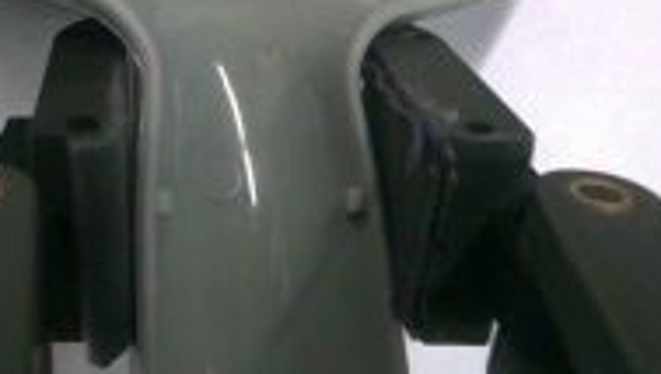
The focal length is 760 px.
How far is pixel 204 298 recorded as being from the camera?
82mm

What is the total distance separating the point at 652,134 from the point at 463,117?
9.8 centimetres

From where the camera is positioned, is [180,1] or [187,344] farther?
[180,1]

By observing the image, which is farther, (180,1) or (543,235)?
(180,1)

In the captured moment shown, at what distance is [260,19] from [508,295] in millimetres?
46

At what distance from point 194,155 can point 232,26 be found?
0.78 inches

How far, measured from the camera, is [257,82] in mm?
94

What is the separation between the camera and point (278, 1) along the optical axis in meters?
0.10

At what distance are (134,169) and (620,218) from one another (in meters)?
0.05

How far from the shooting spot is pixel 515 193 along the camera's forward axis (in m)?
0.08

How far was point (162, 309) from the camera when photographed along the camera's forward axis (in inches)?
3.20

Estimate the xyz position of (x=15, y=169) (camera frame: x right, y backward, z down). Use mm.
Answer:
(-36, -83, -2)

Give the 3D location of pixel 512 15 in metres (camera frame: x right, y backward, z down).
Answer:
(0.035, -0.156, -0.034)

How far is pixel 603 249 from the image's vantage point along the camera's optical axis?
0.07 metres

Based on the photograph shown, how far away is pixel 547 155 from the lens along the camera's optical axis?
0.509ft

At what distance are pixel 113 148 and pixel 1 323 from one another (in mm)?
25

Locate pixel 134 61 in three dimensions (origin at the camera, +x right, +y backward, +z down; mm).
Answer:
(-24, -92, -16)

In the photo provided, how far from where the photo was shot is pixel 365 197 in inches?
3.59

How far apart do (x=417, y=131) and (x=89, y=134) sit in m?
0.04

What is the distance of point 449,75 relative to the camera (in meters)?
0.10
